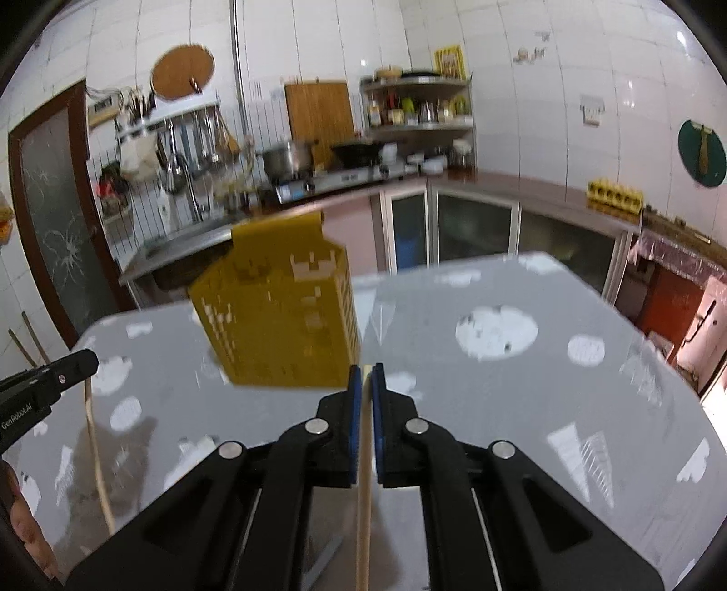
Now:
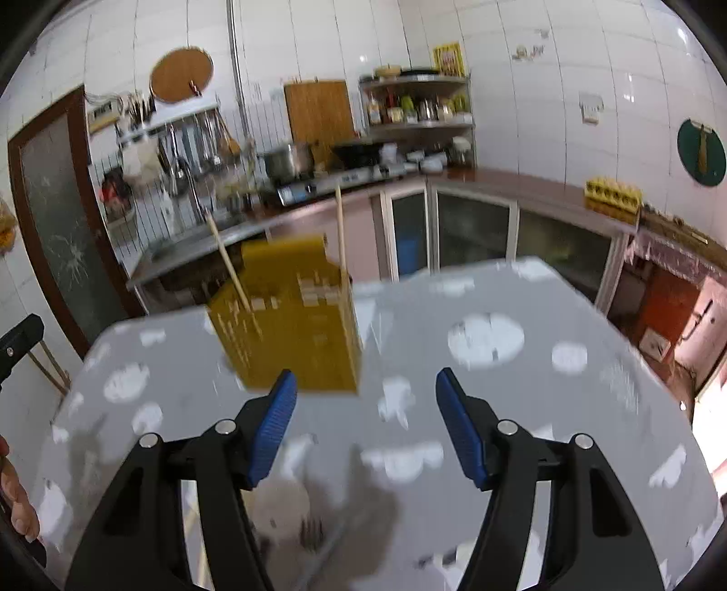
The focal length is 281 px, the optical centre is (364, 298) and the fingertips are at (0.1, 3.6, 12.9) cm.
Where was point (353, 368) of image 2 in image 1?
[351, 358]
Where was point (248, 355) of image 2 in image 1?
[234, 346]
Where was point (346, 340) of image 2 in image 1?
[342, 325]
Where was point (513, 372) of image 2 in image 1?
[527, 365]
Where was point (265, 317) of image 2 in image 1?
[253, 300]
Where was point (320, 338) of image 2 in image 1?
[314, 324]
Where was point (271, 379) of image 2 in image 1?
[259, 374]
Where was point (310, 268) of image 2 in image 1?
[305, 251]
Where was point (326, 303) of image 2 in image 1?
[321, 283]
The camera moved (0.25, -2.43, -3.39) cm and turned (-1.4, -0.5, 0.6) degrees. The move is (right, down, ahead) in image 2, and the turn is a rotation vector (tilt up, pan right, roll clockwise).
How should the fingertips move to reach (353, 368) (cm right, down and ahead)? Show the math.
Same point in image 1: (351, 358)
Lens distortion: small
Without the rotation = (351, 358) rotated by (1.4, 0.5, -0.6) degrees = (354, 351)
Shift in y = 351 − 368 = -17 px
Pixels from centre = 351 − 298 = 53 px
Depth = (focal length × move down − pixels from centre × move ahead) / shift = (281 × (-2.43) − 53 × (-3.39)) / (-17) = (-682.83 − (-179.67)) / (-17) = -503.16 / (-17) = 29.6 cm
Right of the camera = (x − centre x) × depth / focal length = (353 − 364) × 29.6 / 281 = -1.2 cm
Down from the camera = (y − centre y) × depth / focal length = (368 − 298) × 29.6 / 281 = 7.4 cm
Offset = (right, down, depth) − fingertips = (-1.2, 7.4, 29.6) − (0.1, 3.6, 12.9) = (-1.3, 3.8, 16.7) cm
Would closing now pinch that exact spot? no
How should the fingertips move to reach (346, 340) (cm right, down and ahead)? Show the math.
Same point in image 1: (342, 325)
Lens distortion: small
Without the rotation = (342, 325) rotated by (1.4, 0.5, -0.6) degrees = (345, 318)
Shift in y = 318 − 340 = -22 px
Pixels from centre = 318 − 298 = 20 px
Depth = (focal length × move down − pixels from centre × move ahead) / shift = (281 × (-2.43) − 20 × (-3.39)) / (-22) = (-682.83 − (-67.8)) / (-22) = -615.03 / (-22) = 28.0 cm
Right of the camera = (x − centre x) × depth / focal length = (346 − 364) × 28.0 / 281 = -1.8 cm
Down from the camera = (y − centre y) × depth / focal length = (340 − 298) × 28.0 / 281 = 4.2 cm
Offset = (right, down, depth) − fingertips = (-1.8, 4.2, 28.0) − (0.1, 3.6, 12.9) = (-1.9, 0.6, 15.1) cm
Would closing now pinch that exact spot? no
